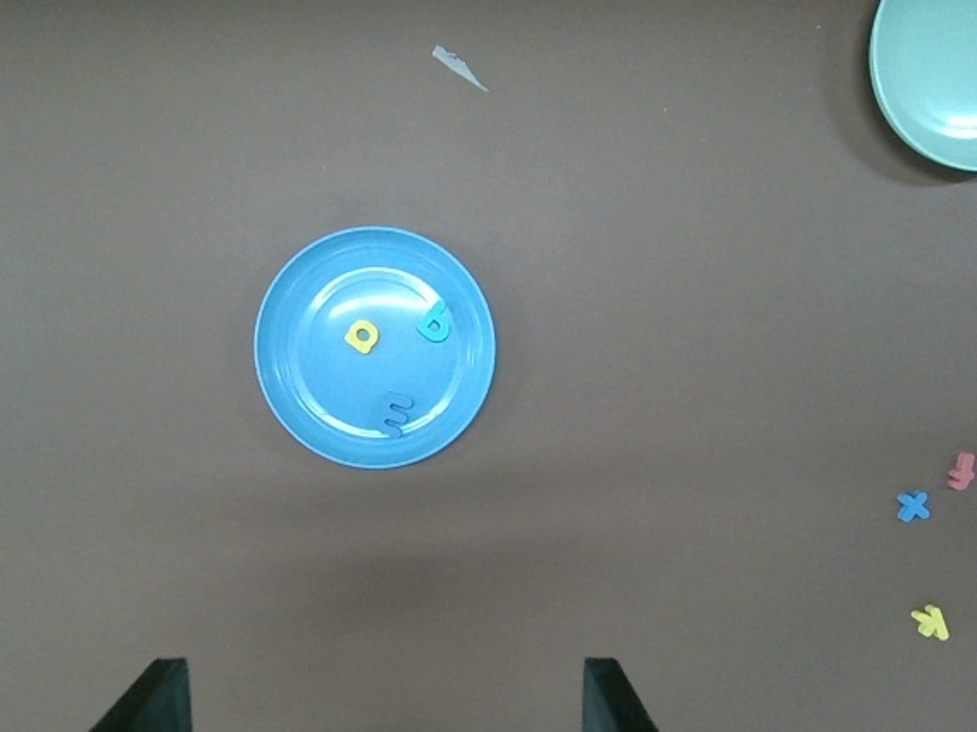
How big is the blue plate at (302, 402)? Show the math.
Actual size ≈ 19.7 cm
Edges: (254, 348), (495, 348)
Size in pixels = 495 − 254 = 241 px
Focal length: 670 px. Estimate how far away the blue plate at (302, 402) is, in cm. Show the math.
Distance from the camera = focal length × actual size ÷ size in pixels = 670 × 19.7 ÷ 241 = 54.8 cm
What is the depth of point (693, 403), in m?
0.579
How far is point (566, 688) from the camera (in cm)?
60.8
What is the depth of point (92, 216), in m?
0.556
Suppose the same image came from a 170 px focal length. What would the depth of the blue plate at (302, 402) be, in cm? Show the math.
Distance from the camera = focal length × actual size ÷ size in pixels = 170 × 19.7 ÷ 241 = 13.9 cm
